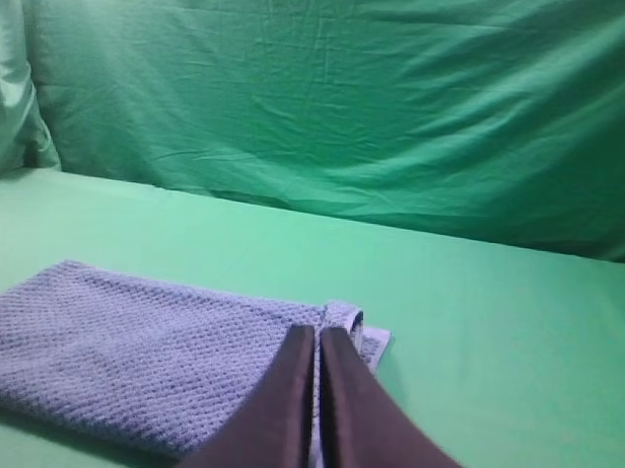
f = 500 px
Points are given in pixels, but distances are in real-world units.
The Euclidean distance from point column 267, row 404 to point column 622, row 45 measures 27.4 inches.
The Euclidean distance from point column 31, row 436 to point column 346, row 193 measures 21.6 inches.
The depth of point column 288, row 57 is 30.7 inches.
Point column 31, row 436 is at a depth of 16.7 inches.
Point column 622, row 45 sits 23.8 inches from the camera.
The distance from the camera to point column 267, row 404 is 3.3 inches.
